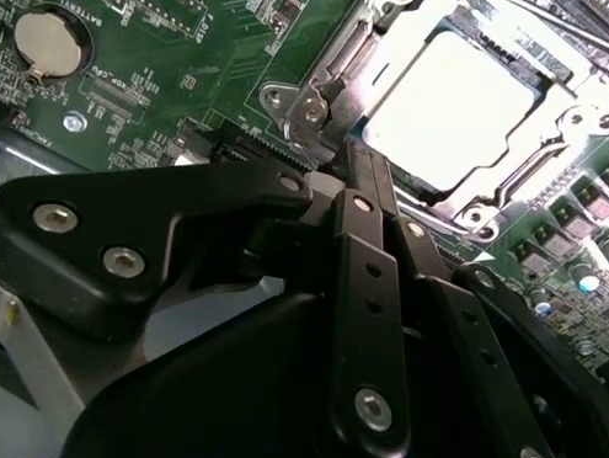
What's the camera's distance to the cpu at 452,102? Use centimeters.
14.7 centimeters
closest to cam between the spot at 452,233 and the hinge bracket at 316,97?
the hinge bracket at 316,97
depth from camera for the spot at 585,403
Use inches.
3.6 inches
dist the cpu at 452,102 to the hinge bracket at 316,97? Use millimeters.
42 millimeters
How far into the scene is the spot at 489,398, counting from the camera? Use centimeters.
7.6 centimeters
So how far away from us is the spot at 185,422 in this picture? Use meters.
0.062 meters
